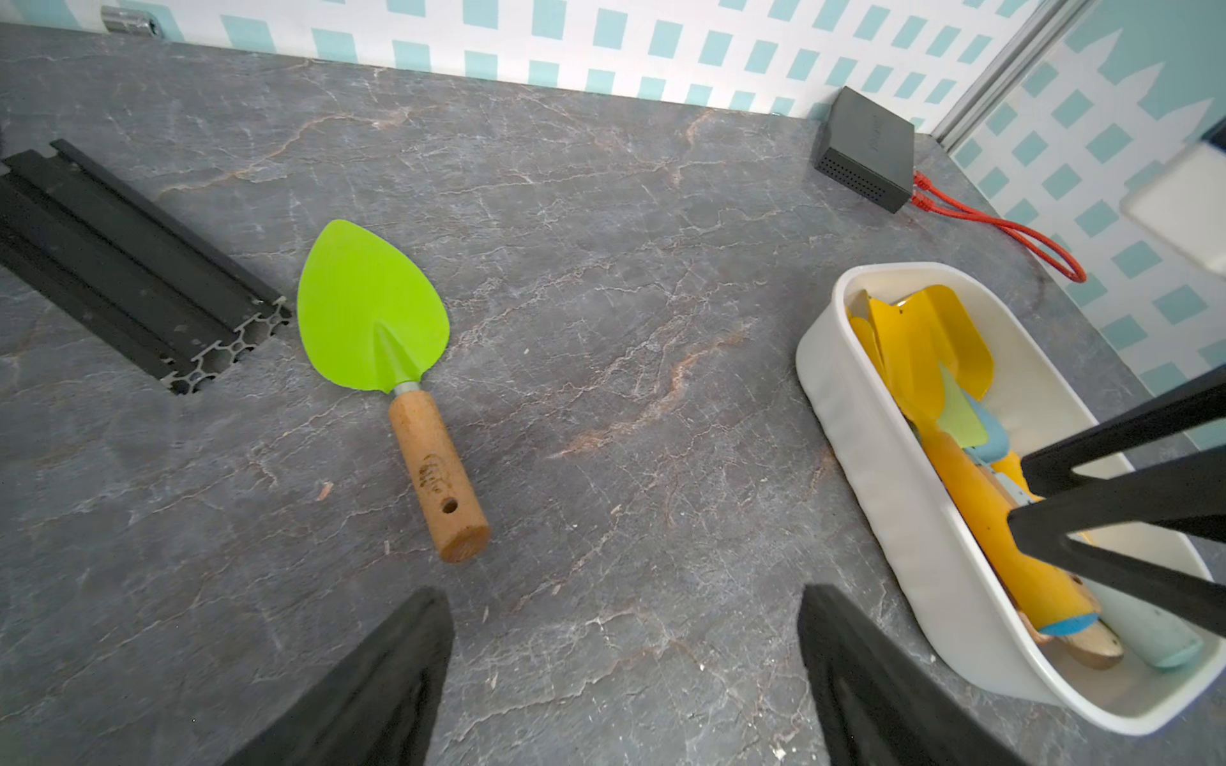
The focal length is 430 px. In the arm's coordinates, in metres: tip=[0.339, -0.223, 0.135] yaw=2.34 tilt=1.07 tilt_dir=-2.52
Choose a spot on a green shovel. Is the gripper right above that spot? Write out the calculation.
Green shovel: pixel (372, 311)
Going straight down, the gripper lands at: (549, 642)
Error right in the image: about -0.115 m
Error up in the image: about 0.152 m
Image right, in the arm's axes = (cos(yaw), sin(yaw)) = (cos(2.34), sin(2.34)) = (-0.696, 0.718)
Image up, in the arm's axes = (-sin(yaw), cos(yaw)) = (-0.718, -0.696)
Move = error right * image right + error up * image up = -0.115 * (-0.696, 0.718) + 0.152 * (-0.718, -0.696) = (-0.029, -0.188) m
New position = tip + move = (0.339, -0.223) + (-0.029, -0.188) = (0.310, -0.411) m
Distance to move = sqrt((-0.029)^2 + (-0.188)^2) = 0.190 m
Lined up (within 0.02 m)? 0.190 >= 0.02, so no
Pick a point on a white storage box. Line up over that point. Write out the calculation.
White storage box: pixel (862, 424)
Going straight down, the gripper lands at: (549, 642)
Error right in the image: about 0.176 m
Error up in the image: about 0.106 m
Image right, in the arm's axes = (cos(yaw), sin(yaw)) = (cos(2.34), sin(2.34)) = (-0.696, 0.718)
Image up, in the arm's axes = (-sin(yaw), cos(yaw)) = (-0.718, -0.696)
Move = error right * image right + error up * image up = 0.176 * (-0.696, 0.718) + 0.106 * (-0.718, -0.696) = (-0.199, 0.053) m
New position = tip + move = (0.339, -0.223) + (-0.199, 0.053) = (0.140, -0.170) m
Distance to move = sqrt((-0.199)^2 + 0.053^2) = 0.206 m
Lined up before moving (within 0.02 m)? 0.206 >= 0.02, so no
